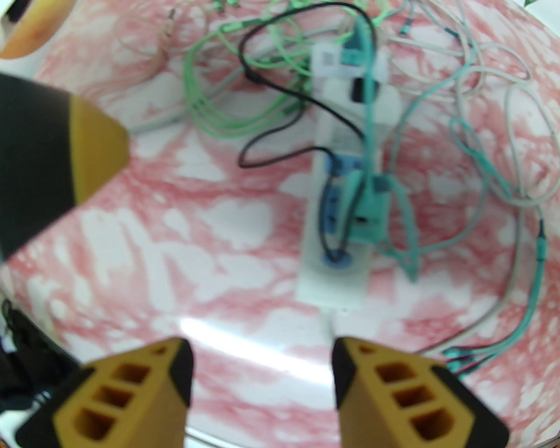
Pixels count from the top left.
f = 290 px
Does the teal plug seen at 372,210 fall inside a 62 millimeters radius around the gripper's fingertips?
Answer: Nope
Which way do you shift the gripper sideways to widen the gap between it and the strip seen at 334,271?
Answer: left
